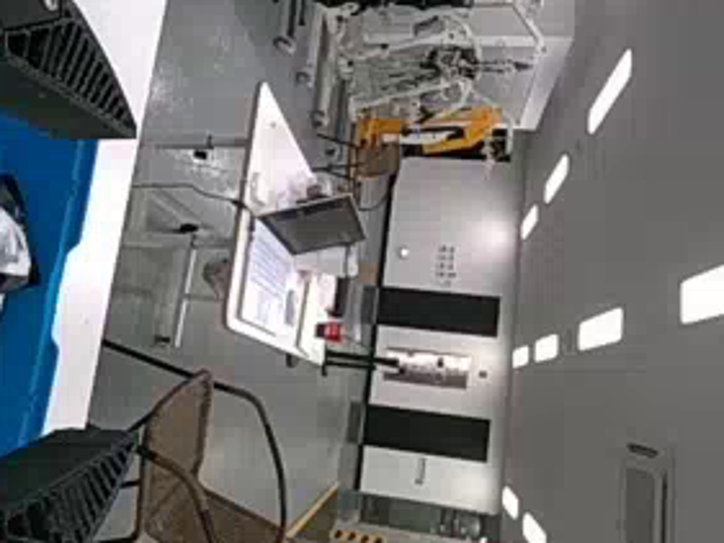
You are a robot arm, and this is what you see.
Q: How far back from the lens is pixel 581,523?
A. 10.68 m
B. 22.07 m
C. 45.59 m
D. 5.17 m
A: D
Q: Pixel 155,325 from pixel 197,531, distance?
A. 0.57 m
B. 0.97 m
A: B
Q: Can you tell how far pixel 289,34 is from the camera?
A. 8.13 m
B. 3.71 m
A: B
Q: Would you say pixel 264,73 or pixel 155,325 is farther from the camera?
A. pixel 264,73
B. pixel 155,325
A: A
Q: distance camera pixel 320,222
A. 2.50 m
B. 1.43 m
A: B
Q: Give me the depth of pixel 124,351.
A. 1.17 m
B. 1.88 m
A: B
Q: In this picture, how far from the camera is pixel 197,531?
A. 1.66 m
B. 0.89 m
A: A
